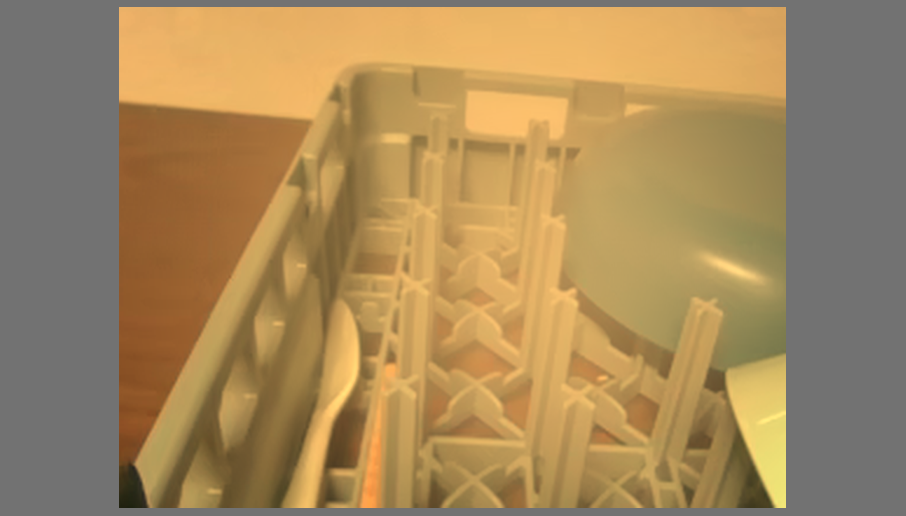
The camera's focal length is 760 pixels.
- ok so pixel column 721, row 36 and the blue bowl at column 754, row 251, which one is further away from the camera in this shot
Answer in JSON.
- {"value": "pixel column 721, row 36"}
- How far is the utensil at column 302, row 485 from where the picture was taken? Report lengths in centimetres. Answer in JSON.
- {"value_cm": 27.6}
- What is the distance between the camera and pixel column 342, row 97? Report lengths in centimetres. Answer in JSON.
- {"value_cm": 39.9}
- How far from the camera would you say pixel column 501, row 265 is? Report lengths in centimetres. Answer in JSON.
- {"value_cm": 42.9}
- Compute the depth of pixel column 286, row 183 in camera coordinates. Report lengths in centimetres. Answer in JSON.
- {"value_cm": 30.4}
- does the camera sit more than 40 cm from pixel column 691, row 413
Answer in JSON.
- {"value": false}
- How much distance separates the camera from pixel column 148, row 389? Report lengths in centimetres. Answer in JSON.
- {"value_cm": 34.9}
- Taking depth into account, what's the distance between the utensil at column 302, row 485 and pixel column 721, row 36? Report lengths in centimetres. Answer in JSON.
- {"value_cm": 45.2}
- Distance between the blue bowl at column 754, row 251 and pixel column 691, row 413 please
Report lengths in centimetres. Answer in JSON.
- {"value_cm": 7.2}
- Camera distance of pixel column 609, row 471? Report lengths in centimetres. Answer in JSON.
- {"value_cm": 30.9}
